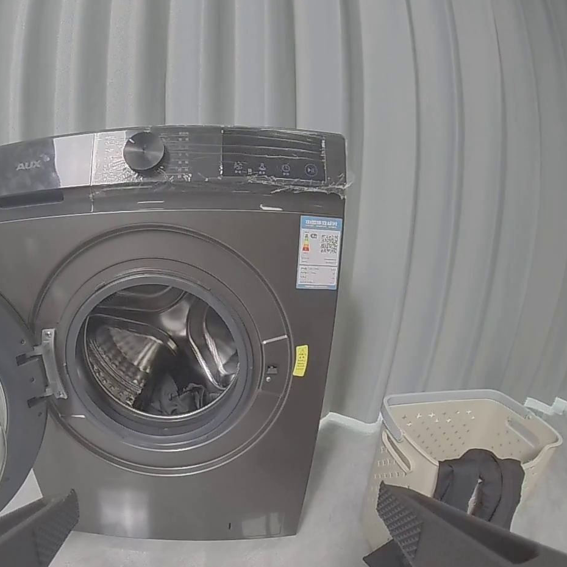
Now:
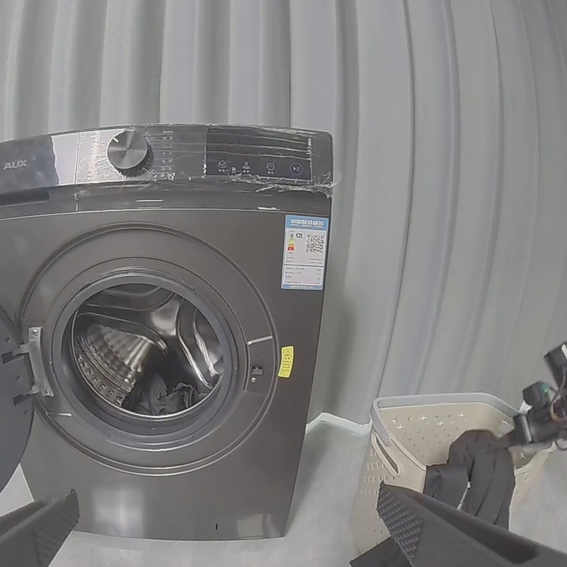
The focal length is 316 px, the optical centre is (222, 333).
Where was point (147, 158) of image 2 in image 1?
[164, 159]
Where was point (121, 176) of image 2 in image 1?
[137, 177]
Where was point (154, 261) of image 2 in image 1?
[170, 262]
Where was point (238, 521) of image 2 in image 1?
[243, 521]
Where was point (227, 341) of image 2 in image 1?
[243, 340]
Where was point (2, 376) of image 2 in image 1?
[16, 378]
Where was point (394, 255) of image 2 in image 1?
[399, 255]
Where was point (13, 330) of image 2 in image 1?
[27, 332]
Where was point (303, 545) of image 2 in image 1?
[316, 543]
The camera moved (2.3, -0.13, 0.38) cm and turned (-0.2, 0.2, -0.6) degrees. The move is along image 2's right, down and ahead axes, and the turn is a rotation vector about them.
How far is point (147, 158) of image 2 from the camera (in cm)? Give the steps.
Same point in image 1: (164, 159)
Lens distortion: too large to triangulate
Depth ≈ 40.5 cm
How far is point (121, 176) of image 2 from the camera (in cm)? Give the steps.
Same point in image 1: (137, 177)
Lens distortion: too large to triangulate
Depth ≈ 40.7 cm
